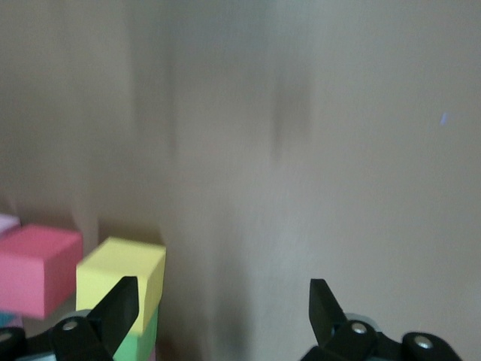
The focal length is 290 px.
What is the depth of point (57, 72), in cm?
27.3
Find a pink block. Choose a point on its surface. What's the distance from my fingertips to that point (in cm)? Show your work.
Where the fingertips would meet: pixel (224, 293), depth ≈ 16.4 cm
Pink block: pixel (40, 256), depth ≈ 26.1 cm
Ahead = object depth - fingertip depth = 26.1 - 16.4 = 9.7 cm
Right of the fingertips ≈ -17.2 cm
Down from the fingertips ≈ 0.3 cm
Straight-line distance = √(ahead² + right² + down²) = √(9.7² + (-17.2)² + 0.3²) = 19.7 cm
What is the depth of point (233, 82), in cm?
26.7
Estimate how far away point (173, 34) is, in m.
0.260
